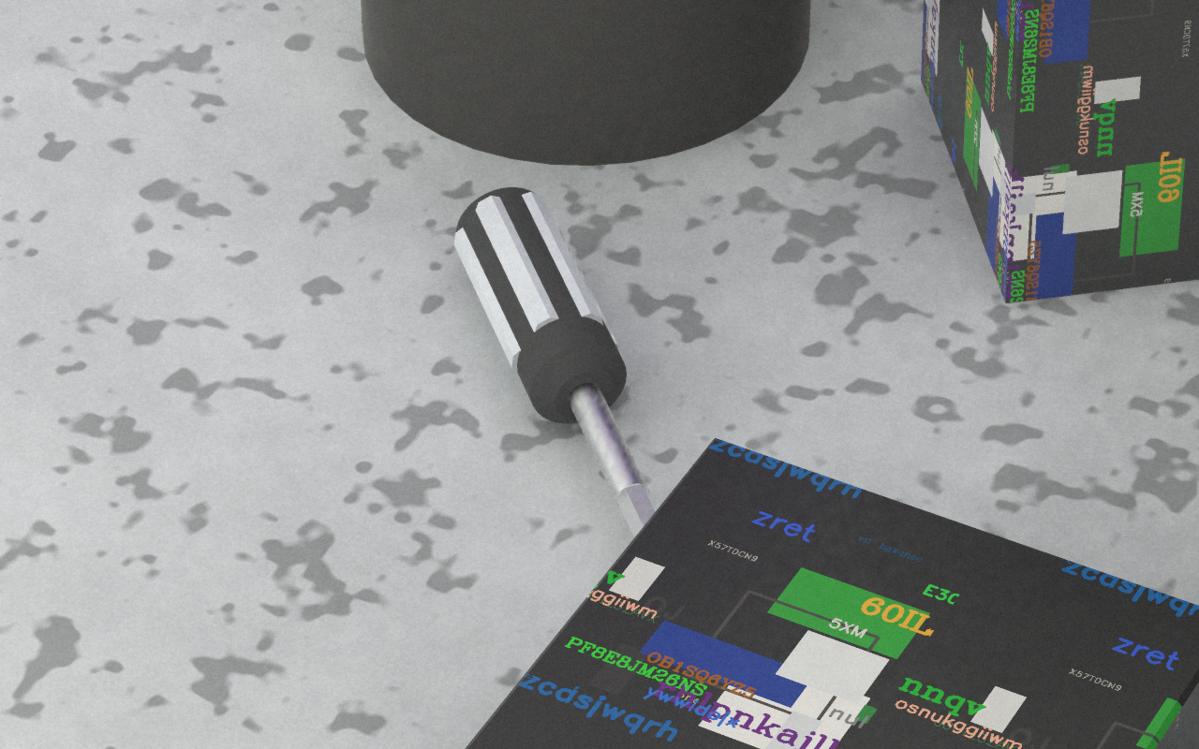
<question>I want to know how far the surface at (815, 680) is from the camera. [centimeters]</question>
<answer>67.4 centimetres</answer>
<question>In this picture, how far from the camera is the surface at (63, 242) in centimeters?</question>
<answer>79.5 centimetres</answer>
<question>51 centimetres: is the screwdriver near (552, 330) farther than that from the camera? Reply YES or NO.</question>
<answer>YES</answer>
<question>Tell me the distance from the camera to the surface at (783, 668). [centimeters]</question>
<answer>67.6 centimetres</answer>
